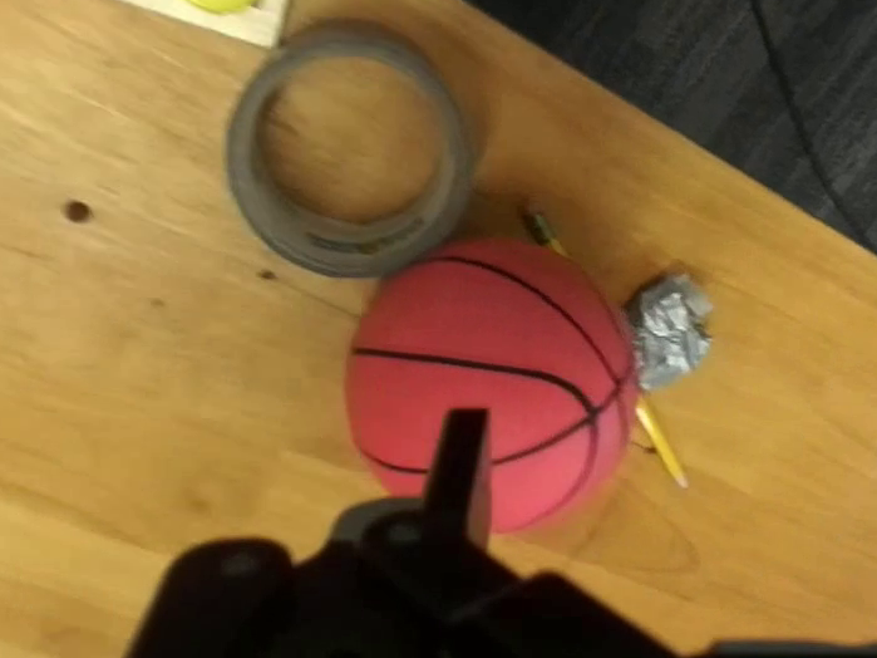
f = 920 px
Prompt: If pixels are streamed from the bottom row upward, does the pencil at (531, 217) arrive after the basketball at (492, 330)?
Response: Yes

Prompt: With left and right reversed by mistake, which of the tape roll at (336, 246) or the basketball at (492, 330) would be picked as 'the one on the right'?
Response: The tape roll

